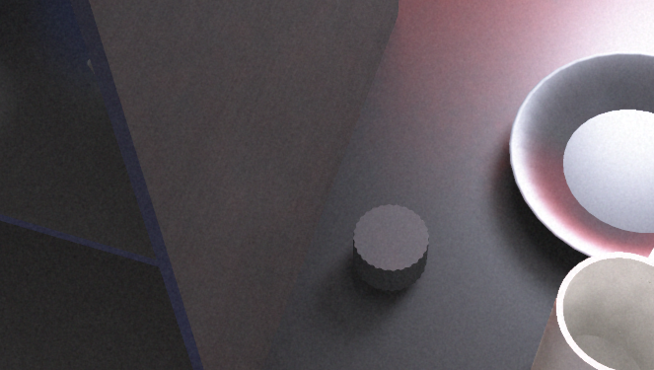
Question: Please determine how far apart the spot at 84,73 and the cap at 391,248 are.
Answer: approx. 231 millimetres

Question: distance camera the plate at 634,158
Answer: approx. 668 millimetres

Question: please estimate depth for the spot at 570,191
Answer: approx. 656 millimetres

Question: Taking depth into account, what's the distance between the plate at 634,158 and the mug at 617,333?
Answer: approx. 126 millimetres

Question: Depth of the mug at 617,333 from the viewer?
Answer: approx. 594 millimetres

